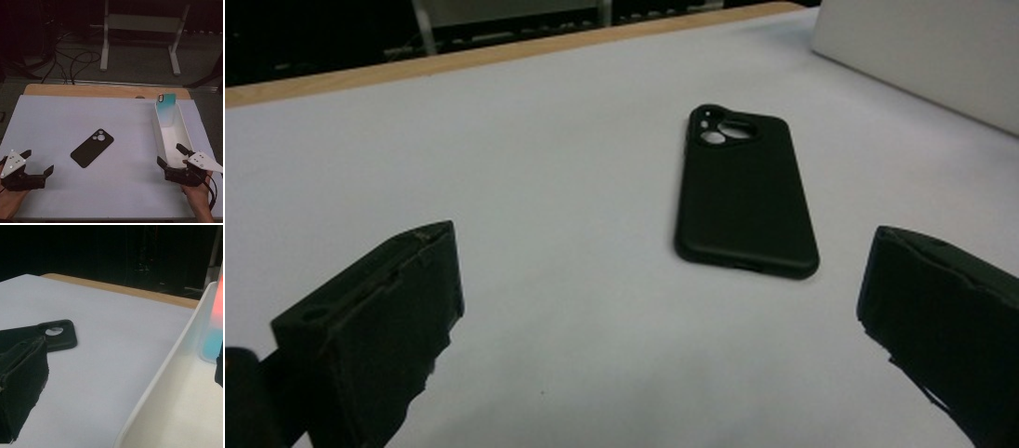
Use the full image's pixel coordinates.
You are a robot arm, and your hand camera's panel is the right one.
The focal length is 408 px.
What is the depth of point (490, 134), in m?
0.301
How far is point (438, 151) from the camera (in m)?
0.283
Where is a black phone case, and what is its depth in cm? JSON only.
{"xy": [744, 190], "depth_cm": 25.2}
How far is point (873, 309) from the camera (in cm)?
8.5
